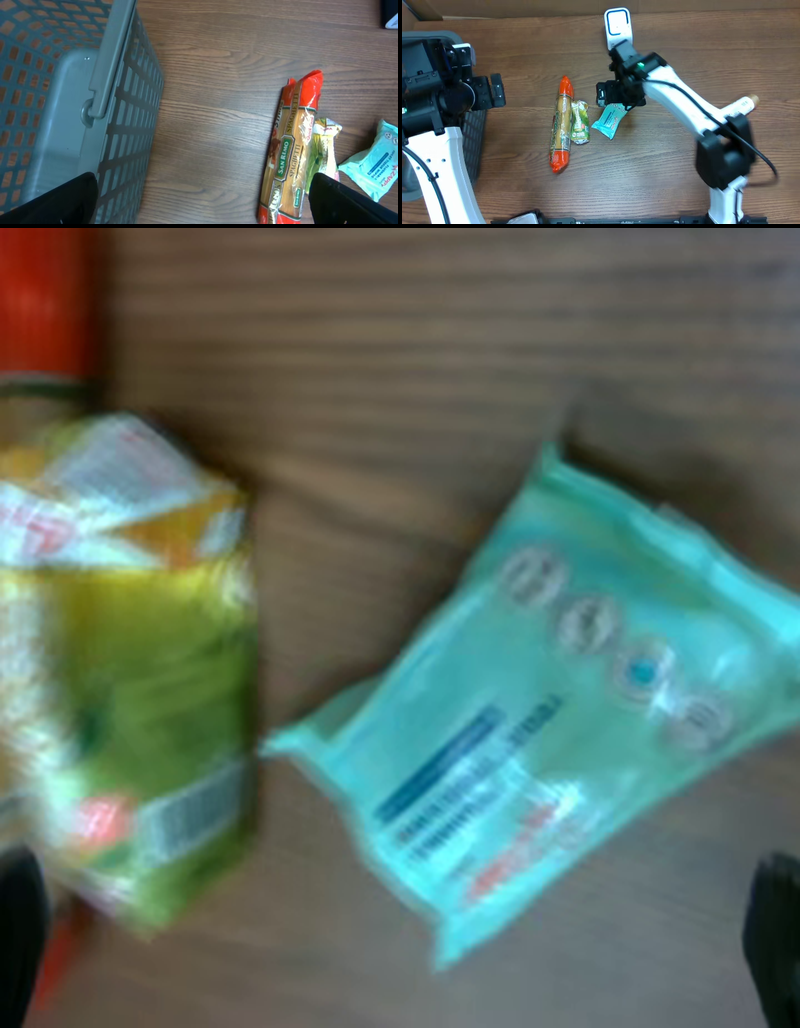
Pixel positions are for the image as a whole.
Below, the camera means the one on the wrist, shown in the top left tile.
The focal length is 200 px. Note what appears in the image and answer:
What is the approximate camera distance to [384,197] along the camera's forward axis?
36.6 centimetres

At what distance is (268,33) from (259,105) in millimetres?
158

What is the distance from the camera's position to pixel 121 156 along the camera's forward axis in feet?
0.754

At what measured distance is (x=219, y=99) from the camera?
41.7cm

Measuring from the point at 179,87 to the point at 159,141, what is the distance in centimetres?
12.0

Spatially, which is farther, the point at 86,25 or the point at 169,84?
the point at 169,84

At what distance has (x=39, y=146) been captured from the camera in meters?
0.417

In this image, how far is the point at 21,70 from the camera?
353mm

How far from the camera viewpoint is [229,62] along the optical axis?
0.425m

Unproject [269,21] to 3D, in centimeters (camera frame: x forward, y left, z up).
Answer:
(42.9, -14.8, 19.5)

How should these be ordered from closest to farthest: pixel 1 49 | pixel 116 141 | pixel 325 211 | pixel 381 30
pixel 325 211 < pixel 116 141 < pixel 1 49 < pixel 381 30

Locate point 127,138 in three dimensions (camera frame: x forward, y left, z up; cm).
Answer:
(24.5, 8.9, -3.2)

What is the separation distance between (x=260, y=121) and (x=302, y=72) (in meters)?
0.132

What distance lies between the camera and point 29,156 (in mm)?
398

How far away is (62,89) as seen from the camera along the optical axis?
0.442 metres

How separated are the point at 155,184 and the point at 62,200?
36.4 centimetres
